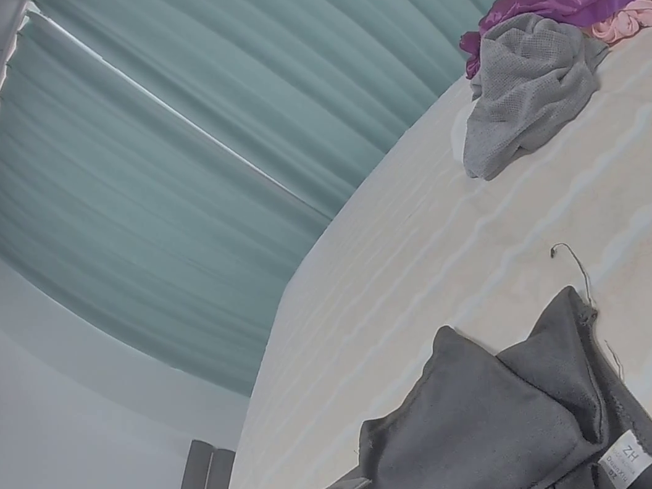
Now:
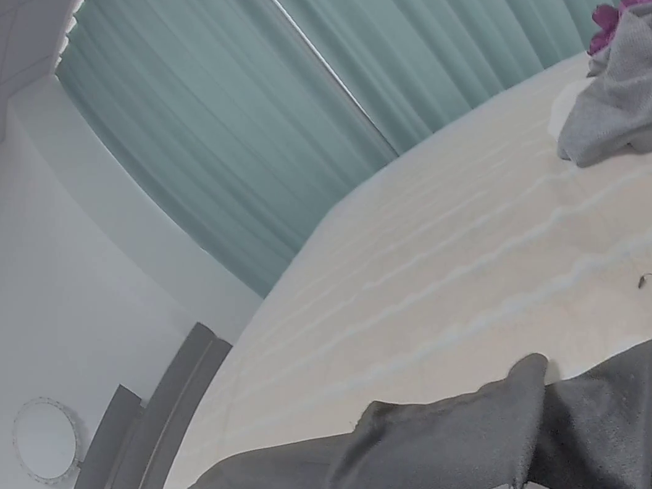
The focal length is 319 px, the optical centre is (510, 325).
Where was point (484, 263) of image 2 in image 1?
[436, 284]
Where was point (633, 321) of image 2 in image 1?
[554, 283]
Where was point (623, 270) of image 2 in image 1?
[538, 249]
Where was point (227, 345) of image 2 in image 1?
[228, 451]
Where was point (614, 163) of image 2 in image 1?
[513, 167]
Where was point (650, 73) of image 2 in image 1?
[517, 85]
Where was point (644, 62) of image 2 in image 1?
[510, 77]
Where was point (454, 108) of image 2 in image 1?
[369, 159]
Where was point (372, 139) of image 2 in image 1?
[305, 212]
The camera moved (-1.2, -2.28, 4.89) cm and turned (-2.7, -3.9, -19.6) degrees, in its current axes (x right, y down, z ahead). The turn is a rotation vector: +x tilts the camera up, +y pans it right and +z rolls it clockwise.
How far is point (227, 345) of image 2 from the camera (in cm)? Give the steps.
Match in image 1: (228, 451)
Lens distortion: too large to triangulate
Depth by eye: about 176.7 cm
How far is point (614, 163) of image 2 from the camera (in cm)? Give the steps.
Match in image 1: (513, 167)
Lens distortion: too large to triangulate
Depth by eye: about 27.4 cm
